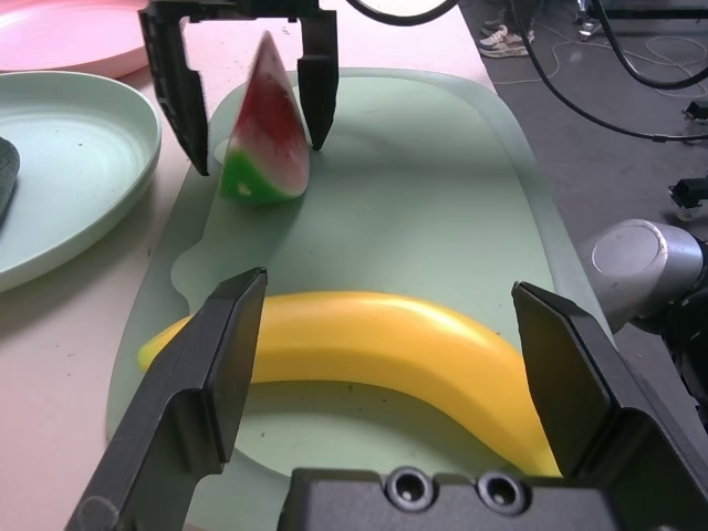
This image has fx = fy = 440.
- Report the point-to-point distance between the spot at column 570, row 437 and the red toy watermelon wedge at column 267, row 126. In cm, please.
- 19.0 cm
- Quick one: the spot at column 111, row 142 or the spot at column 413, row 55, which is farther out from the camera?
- the spot at column 413, row 55
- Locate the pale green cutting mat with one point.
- column 443, row 221
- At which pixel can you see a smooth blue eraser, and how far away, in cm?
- not in frame
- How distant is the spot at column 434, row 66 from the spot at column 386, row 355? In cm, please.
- 30.9 cm
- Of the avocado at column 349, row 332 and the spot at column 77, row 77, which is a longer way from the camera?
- not in frame
